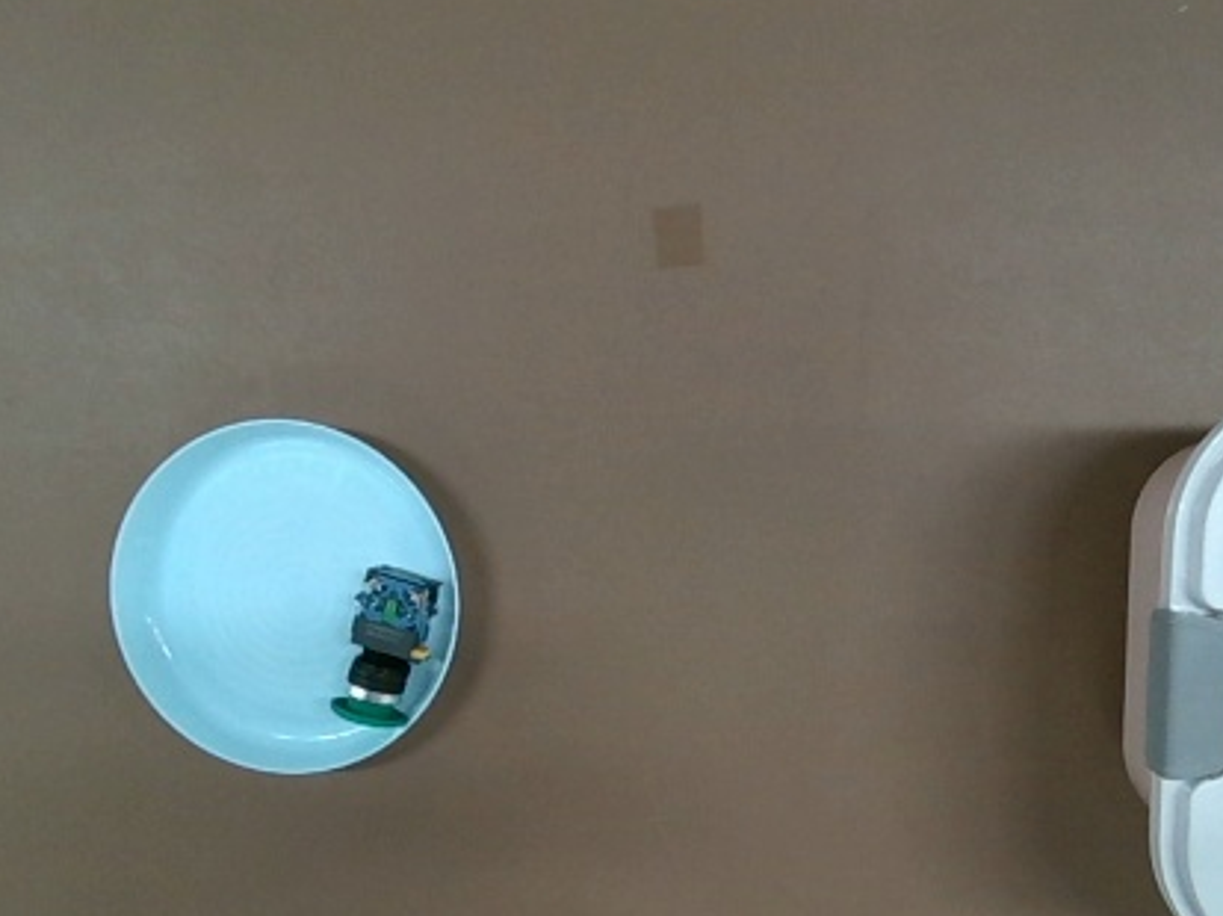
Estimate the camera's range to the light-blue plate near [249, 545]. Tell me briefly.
Close to 23.8 inches.

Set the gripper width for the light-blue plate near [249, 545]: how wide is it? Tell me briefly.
Looks like 7.2 inches.

